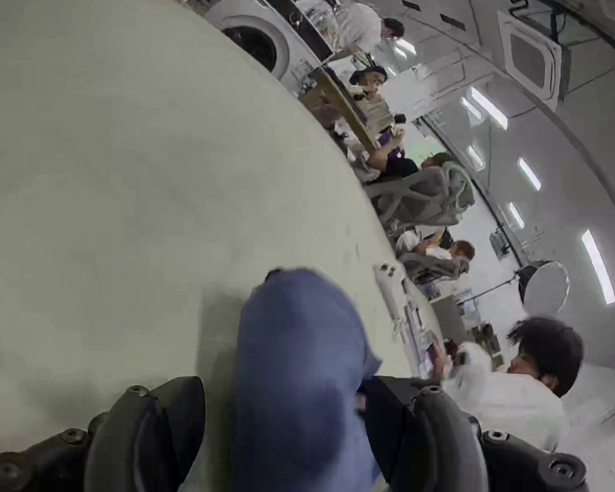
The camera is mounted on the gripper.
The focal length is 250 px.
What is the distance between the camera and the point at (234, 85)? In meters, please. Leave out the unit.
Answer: 0.383
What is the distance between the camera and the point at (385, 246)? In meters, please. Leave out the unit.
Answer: 0.865
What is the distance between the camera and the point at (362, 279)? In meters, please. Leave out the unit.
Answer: 0.441
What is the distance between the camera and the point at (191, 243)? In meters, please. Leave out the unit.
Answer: 0.150
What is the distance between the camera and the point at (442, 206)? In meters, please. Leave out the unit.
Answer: 1.352
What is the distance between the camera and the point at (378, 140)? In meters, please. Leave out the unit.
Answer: 1.893
